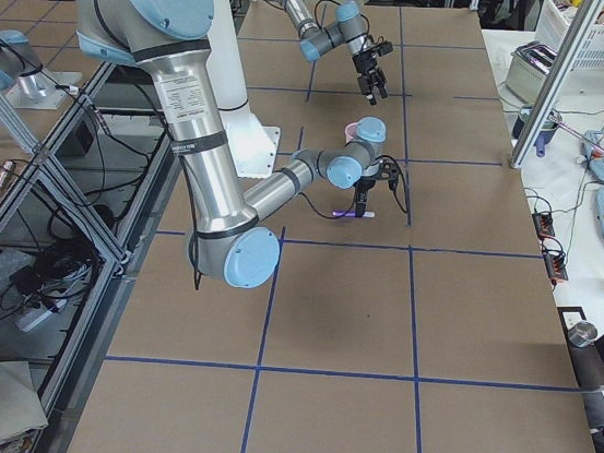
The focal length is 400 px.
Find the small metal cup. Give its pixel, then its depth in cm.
(582, 334), 108.9 cm
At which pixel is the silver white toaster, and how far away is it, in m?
(531, 63), 1.765 m
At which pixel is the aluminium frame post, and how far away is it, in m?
(552, 100), 1.204 m
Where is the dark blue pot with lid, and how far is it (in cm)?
(547, 135), 164.8 cm
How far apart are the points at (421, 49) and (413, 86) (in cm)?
31.2
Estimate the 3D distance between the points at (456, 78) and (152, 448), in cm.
177.7
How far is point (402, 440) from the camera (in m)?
0.93
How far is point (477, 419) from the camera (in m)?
0.95
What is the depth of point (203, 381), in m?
1.00
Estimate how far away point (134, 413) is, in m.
0.96
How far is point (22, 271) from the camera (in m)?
2.00
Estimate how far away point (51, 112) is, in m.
1.66
